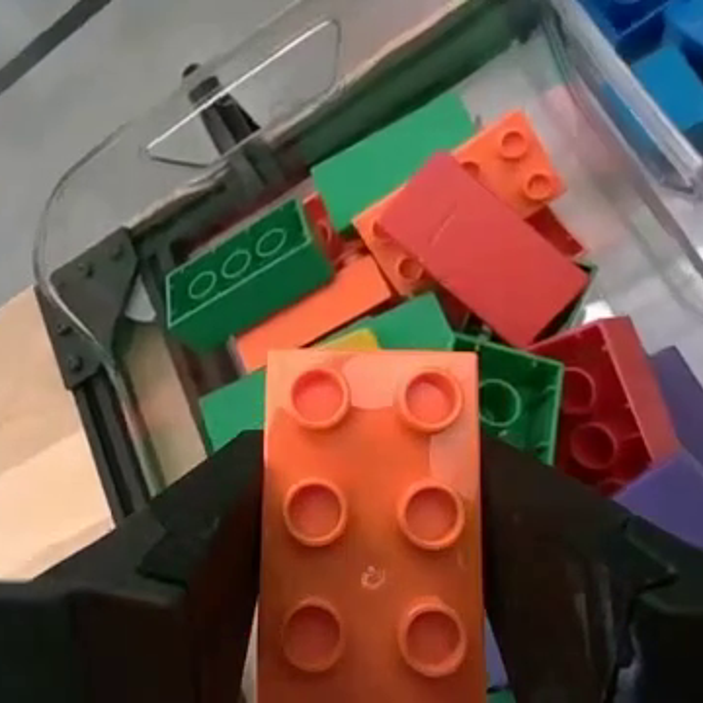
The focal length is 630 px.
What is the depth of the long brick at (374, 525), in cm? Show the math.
Physical span ≈ 3.1 cm
Opposite edges: (262, 525), (481, 525)
Span in pixels = 481 - 262 = 219 px
Distance = focal length × physical span / span in pixels = 630 × 3.1 / 219 = 8.9 cm
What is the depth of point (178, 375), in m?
0.29
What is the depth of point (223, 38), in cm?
144.0
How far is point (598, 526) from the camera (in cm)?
7.1
